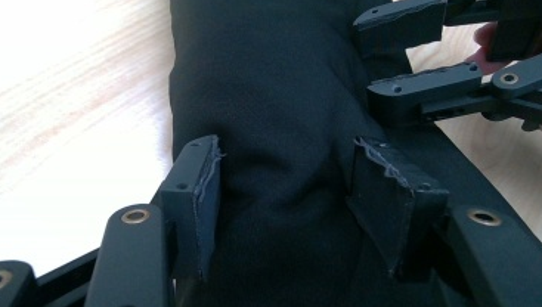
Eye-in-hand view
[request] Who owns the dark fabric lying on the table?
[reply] Can't tell from the photo.
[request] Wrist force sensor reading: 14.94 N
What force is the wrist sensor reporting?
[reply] 14.94 N
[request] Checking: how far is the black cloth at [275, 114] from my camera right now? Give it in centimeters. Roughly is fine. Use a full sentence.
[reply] The black cloth at [275, 114] lies at roughly 10 centimeters from the camera.
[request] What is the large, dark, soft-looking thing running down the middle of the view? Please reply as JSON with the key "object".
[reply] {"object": "dark cloth"}
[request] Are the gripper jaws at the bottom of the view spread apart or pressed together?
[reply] Spread apart.
